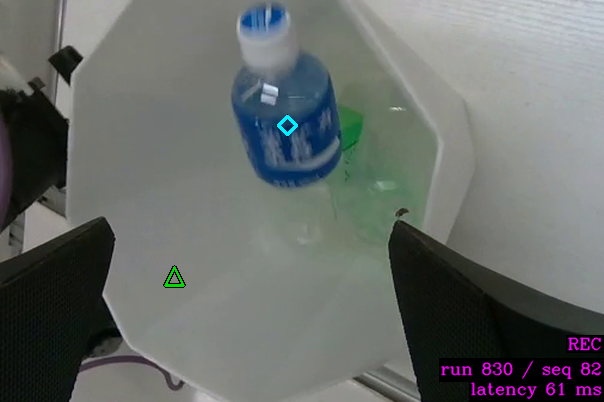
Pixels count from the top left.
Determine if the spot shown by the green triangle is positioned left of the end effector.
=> yes
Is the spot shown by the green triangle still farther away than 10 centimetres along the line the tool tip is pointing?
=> no
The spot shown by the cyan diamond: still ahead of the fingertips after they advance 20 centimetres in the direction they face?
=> no
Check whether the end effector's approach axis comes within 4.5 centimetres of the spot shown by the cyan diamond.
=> no
